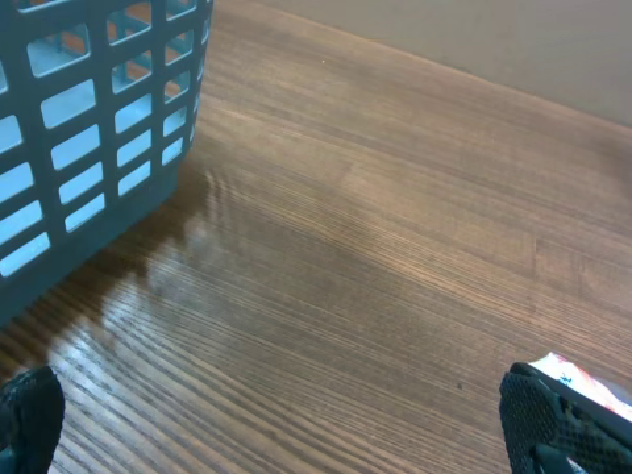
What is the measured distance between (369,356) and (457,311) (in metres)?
0.076

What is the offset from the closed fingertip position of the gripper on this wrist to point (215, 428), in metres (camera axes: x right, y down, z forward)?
(-0.043, 0.062, 0.115)

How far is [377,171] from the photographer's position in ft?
1.247

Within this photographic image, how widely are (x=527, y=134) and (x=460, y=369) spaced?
0.319 meters

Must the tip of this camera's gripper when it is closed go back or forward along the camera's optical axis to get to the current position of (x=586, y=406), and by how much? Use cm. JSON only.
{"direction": "back", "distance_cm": 1.8}

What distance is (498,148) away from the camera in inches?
17.61

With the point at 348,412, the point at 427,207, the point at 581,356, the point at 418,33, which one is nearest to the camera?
the point at 348,412

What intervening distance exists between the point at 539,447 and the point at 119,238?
0.262 metres

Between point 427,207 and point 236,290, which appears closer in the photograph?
point 236,290

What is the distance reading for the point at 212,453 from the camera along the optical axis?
20.2 centimetres

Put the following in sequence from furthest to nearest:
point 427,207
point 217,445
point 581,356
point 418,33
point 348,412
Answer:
point 418,33 > point 427,207 > point 581,356 > point 348,412 > point 217,445

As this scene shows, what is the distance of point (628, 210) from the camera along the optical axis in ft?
1.364

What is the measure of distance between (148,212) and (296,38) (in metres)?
0.347

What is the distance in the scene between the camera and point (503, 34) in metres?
0.520

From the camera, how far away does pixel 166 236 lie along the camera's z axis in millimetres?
285

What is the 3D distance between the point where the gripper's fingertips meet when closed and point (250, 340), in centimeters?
15.7

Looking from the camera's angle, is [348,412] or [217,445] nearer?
[217,445]

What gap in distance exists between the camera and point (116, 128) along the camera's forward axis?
8.39 inches

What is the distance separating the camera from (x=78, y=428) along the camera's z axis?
0.196 meters

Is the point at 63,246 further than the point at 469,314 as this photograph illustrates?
No

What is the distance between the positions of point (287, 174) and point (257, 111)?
95 mm

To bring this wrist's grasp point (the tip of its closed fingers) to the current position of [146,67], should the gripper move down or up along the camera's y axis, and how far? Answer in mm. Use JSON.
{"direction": "up", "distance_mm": 120}

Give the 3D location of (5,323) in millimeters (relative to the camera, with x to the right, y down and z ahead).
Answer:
(-170, 47, 221)

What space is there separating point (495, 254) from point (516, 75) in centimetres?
31.6

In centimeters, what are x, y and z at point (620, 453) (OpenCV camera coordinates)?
(4.4, 3.2, 6.5)

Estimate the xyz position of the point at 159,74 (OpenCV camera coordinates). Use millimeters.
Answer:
(-79, -82, 209)

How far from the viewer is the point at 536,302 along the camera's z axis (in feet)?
1.027
